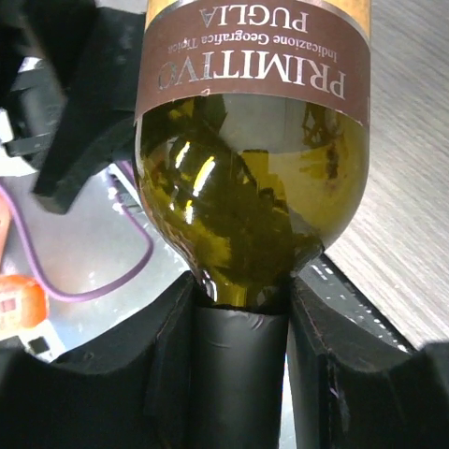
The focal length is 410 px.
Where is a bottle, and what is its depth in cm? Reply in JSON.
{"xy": [252, 109], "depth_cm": 10.0}
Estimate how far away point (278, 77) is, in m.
0.101
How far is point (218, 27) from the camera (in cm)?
10.3
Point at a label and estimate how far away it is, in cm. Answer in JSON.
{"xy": [263, 47], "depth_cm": 10.1}
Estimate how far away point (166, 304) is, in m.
0.107
